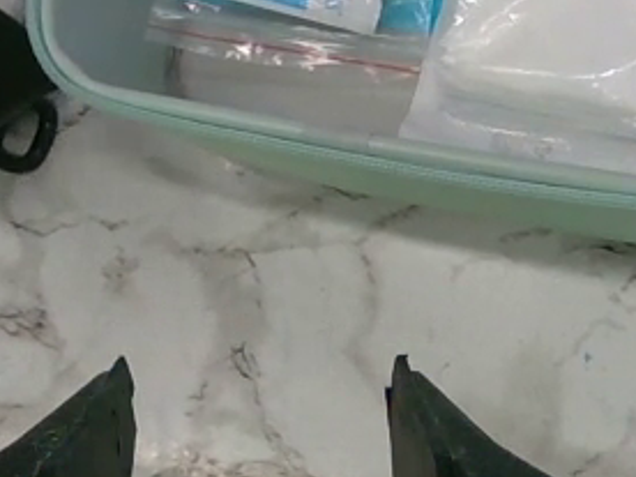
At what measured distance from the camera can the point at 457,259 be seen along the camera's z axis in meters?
0.295

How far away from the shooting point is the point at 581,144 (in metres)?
0.269

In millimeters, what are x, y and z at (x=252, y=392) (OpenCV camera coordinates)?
(-23, 54, 314)

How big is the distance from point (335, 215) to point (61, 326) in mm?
117

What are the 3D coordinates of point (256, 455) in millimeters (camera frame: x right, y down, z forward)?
(-21, 75, 311)

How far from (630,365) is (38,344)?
21.6 centimetres

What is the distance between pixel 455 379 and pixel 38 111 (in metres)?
0.193

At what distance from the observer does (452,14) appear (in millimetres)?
278

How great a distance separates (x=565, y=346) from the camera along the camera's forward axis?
280mm

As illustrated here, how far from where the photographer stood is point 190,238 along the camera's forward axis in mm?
329

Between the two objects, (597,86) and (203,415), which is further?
(203,415)

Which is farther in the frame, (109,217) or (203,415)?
(109,217)

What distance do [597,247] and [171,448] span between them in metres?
0.162

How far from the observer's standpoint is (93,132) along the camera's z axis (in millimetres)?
349

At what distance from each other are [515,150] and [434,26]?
49 mm

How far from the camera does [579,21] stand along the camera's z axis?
262mm

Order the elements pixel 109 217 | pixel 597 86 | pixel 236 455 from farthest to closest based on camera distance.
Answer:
pixel 109 217 → pixel 236 455 → pixel 597 86

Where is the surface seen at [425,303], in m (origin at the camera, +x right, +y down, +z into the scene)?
(0.035, 0.021, 0.297)

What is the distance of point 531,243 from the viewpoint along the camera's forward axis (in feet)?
0.941

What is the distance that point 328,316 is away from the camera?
0.308 metres

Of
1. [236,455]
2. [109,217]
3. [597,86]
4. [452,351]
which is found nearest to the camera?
[597,86]

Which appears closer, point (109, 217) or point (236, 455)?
point (236, 455)

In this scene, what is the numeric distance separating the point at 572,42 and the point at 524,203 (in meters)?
0.061
